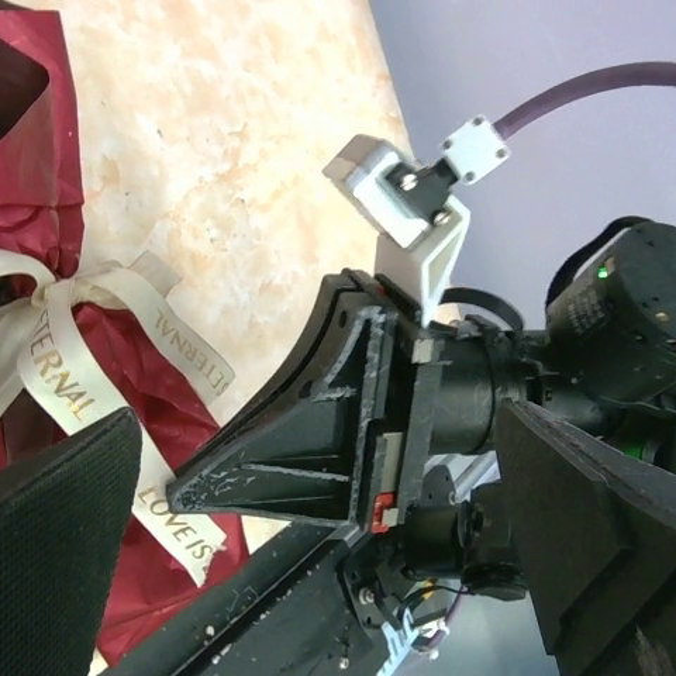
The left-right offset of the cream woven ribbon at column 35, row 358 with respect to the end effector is 0.108 m left.
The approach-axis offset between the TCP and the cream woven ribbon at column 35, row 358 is 0.058 m.
